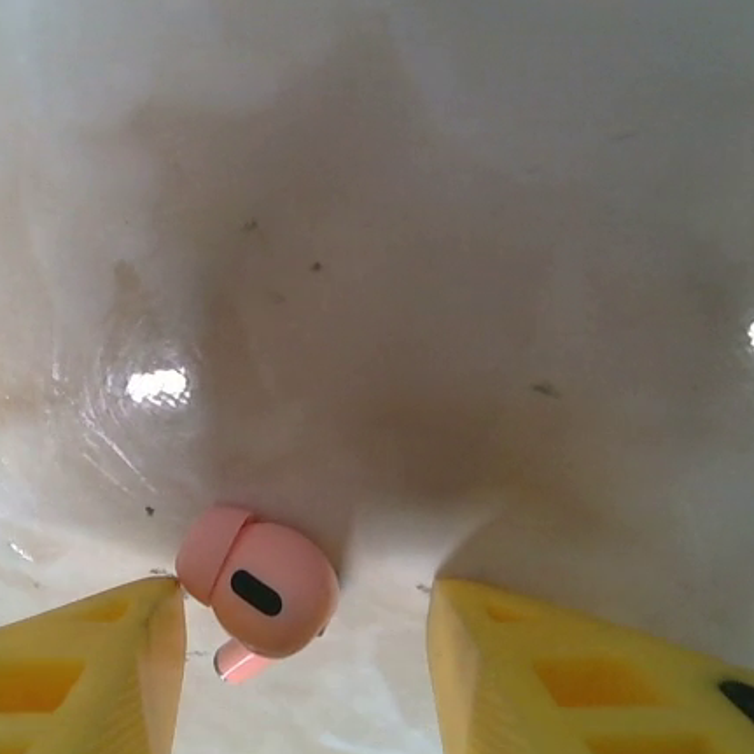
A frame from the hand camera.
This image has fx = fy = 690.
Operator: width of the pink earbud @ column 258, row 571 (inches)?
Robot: 0.6 in
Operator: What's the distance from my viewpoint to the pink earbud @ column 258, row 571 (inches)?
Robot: 3.3 in
